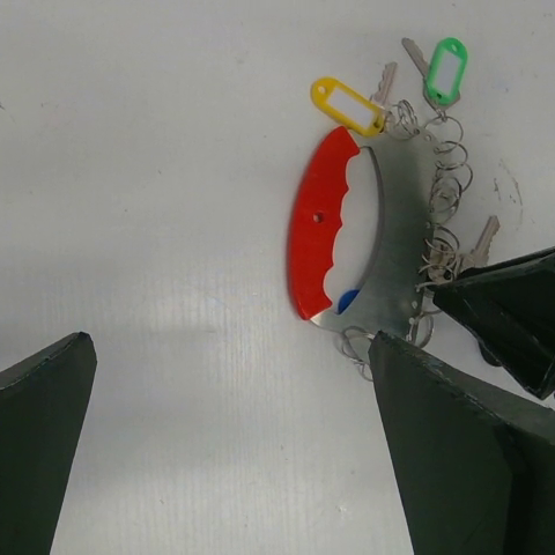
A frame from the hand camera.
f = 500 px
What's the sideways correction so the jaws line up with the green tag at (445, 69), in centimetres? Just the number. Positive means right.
13.4
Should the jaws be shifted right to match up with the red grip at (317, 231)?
Yes.
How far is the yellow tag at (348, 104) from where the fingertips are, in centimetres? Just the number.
21.2
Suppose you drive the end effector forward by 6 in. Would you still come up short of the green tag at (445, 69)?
Yes.
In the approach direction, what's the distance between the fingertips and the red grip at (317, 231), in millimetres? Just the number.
128
